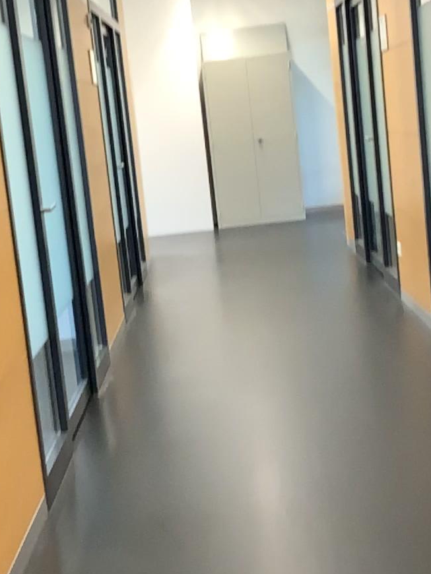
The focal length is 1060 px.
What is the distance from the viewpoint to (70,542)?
3459 millimetres

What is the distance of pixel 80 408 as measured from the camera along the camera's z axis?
466 centimetres

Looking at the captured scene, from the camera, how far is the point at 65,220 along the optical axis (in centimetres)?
455

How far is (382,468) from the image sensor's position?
152 inches

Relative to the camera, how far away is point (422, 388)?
4825 millimetres

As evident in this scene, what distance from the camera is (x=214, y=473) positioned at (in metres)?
3.96

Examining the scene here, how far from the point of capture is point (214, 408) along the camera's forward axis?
4.76 meters
